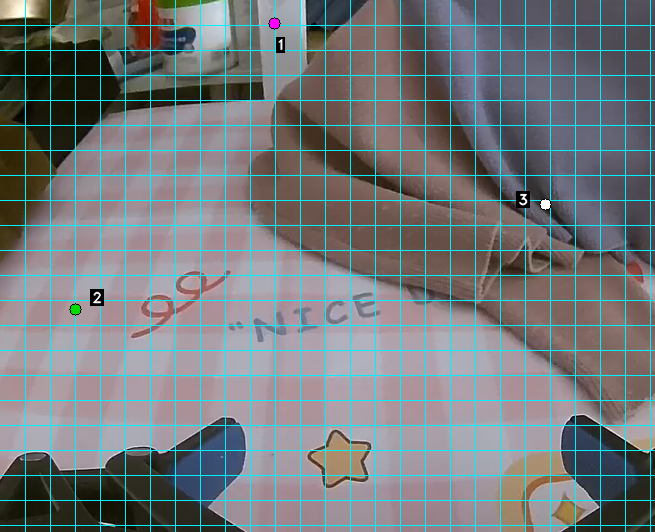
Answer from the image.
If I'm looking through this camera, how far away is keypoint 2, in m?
~0.26 m

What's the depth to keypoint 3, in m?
~0.26 m

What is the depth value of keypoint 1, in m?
~0.39 m

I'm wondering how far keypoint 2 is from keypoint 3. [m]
~0.28 m

